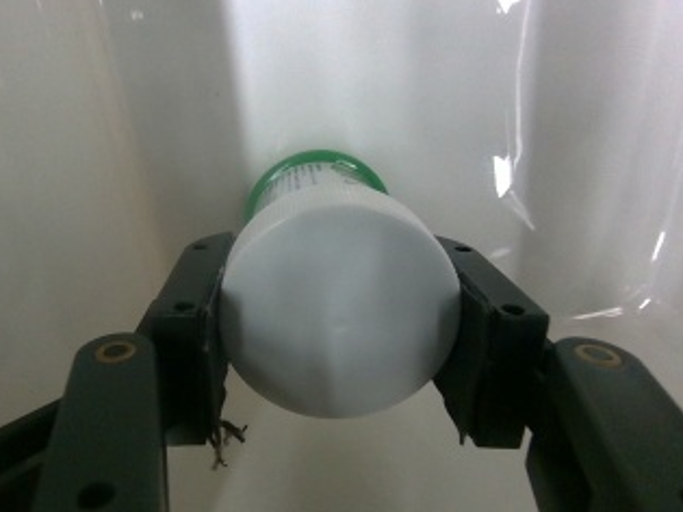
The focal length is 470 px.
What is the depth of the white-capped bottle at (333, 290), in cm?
8.2
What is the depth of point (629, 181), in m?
0.137
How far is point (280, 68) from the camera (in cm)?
12.4
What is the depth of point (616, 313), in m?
0.158
